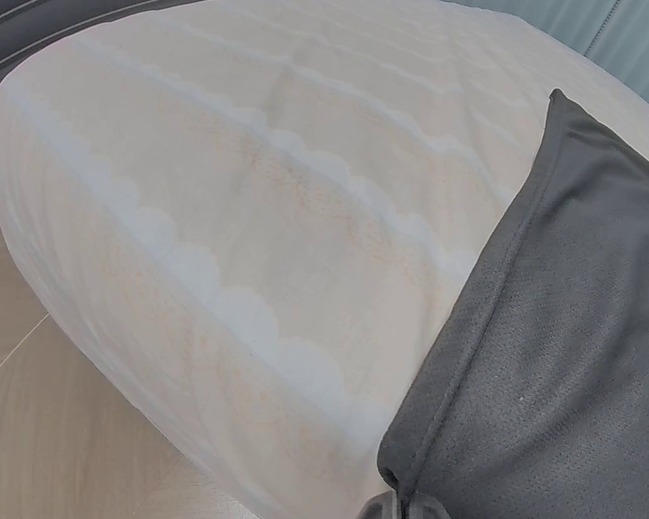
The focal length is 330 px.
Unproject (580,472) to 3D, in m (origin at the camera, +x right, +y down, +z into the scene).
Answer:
(0.090, 0.074, 0.076)

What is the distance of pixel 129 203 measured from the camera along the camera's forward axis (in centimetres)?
14.0

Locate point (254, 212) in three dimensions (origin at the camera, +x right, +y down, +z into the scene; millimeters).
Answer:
(-29, -19, 138)

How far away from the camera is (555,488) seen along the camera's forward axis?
0.242ft

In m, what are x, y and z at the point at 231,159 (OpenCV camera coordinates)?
(-0.044, -0.047, 0.157)

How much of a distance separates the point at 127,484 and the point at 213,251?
1.623ft

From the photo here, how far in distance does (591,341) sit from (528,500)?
0.075 m

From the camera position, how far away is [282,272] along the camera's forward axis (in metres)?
0.121

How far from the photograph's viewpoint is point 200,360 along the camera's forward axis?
11.1 cm

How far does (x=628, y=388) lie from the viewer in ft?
0.312

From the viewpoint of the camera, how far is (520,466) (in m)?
0.078

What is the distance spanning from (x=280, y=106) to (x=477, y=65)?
0.870ft

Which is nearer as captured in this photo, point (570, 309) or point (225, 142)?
point (570, 309)

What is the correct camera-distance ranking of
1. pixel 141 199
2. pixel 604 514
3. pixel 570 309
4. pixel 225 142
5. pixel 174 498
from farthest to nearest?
pixel 174 498, pixel 225 142, pixel 141 199, pixel 570 309, pixel 604 514

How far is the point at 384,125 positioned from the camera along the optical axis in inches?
7.59

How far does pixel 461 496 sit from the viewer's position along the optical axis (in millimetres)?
76

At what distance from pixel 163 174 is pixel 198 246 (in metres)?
0.048

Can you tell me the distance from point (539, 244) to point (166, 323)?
0.547 feet

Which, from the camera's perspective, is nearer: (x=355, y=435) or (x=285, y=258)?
(x=355, y=435)

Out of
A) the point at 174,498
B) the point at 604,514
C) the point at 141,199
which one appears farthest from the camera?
the point at 174,498

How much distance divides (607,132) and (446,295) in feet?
0.952

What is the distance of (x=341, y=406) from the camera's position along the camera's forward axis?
3.80 inches

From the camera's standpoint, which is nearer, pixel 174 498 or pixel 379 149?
pixel 379 149
